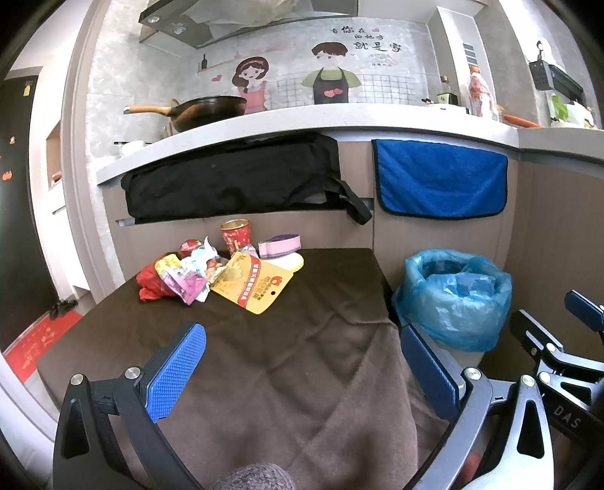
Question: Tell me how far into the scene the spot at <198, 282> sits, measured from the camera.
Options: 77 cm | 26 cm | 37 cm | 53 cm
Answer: 37 cm

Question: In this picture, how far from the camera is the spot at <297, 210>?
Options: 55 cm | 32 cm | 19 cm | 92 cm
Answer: 55 cm

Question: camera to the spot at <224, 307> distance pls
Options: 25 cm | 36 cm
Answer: 36 cm

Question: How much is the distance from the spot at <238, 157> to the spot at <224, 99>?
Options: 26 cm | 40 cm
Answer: 40 cm

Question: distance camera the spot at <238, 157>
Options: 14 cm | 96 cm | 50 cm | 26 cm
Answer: 50 cm

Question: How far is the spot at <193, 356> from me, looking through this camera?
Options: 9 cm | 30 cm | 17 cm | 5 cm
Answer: 9 cm

